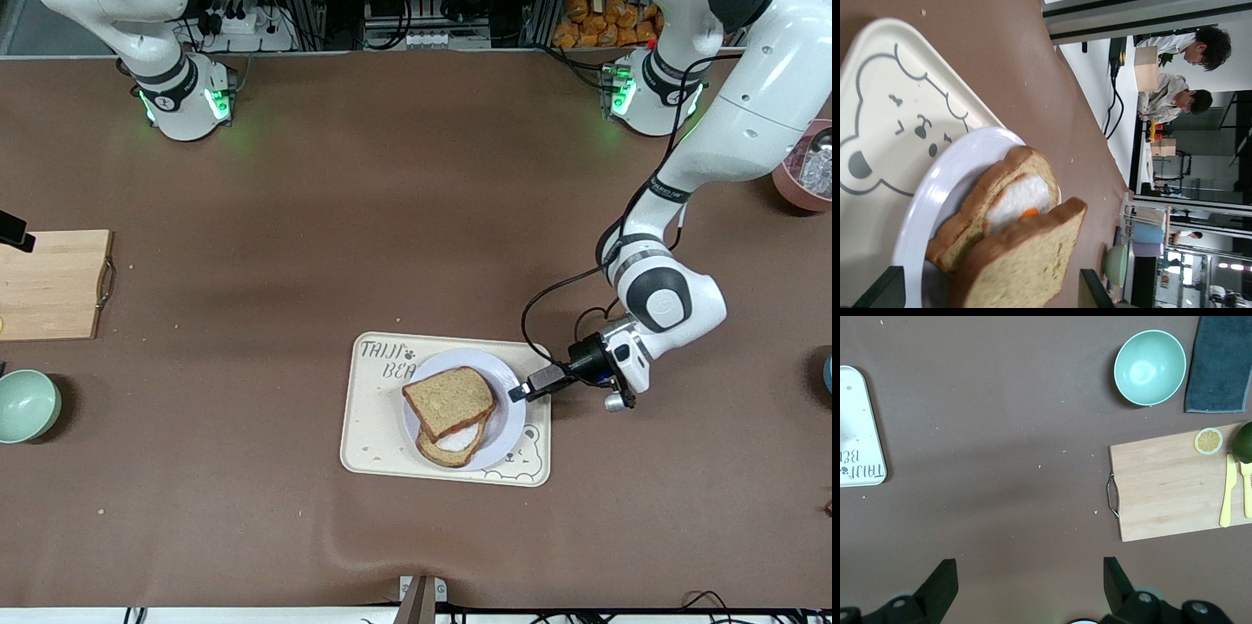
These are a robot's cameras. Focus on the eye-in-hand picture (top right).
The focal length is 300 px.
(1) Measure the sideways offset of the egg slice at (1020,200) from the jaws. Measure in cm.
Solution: right: 1.8 cm
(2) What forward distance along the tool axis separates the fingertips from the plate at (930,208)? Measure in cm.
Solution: 2.5 cm
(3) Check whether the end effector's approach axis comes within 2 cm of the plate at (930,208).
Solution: nope
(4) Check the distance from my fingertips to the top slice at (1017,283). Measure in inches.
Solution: 3.3 in
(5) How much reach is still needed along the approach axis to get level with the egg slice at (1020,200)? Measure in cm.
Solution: 9.9 cm
